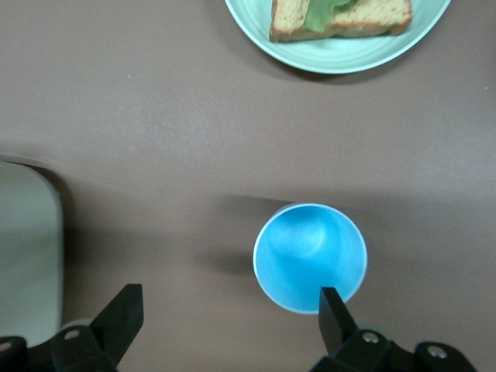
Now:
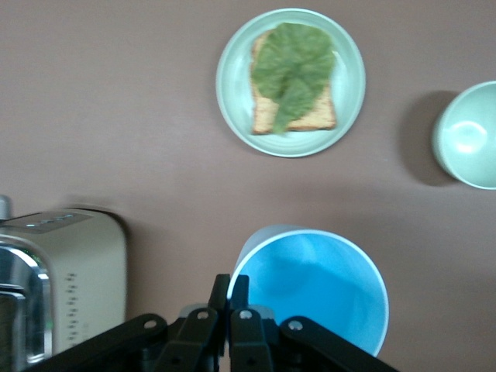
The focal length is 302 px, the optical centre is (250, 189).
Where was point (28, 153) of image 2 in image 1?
out of view
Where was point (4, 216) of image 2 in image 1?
out of view
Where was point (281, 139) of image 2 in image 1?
[318, 51]
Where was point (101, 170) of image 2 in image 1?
[27, 101]
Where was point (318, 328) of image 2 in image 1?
on the gripper
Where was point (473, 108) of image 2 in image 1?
out of view
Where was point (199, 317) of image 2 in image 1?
on the gripper
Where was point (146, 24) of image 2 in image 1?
out of view
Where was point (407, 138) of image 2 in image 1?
out of view
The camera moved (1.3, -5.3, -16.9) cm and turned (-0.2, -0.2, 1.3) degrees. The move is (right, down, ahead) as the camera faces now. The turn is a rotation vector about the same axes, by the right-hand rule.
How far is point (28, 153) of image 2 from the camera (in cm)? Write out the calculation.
In image 1: out of view, so can't triangulate
Depth ~ 45.9 cm
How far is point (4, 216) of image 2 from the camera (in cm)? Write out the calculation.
In image 1: out of view, so can't triangulate
Depth ~ 33.4 cm
